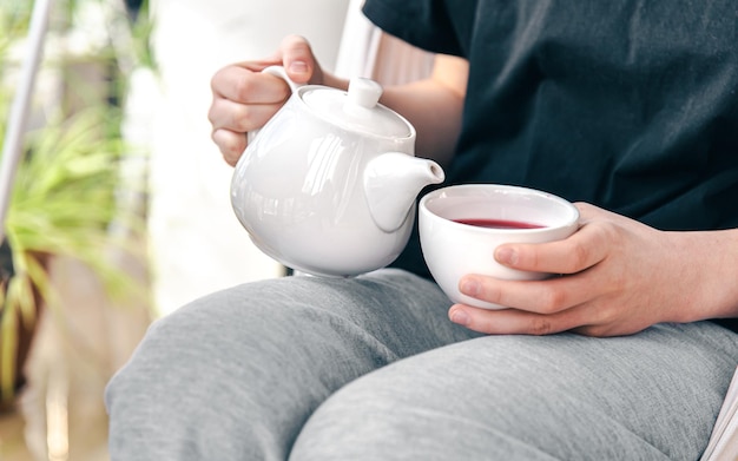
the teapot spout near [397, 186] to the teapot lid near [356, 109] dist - 5.7 centimetres.
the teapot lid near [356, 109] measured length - 7.3 centimetres.
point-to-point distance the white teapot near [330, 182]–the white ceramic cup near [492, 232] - 10.4 centimetres.
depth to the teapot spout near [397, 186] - 87.3 centimetres.
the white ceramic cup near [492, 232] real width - 9.7 centimetres.
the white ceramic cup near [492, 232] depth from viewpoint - 84.6 centimetres.
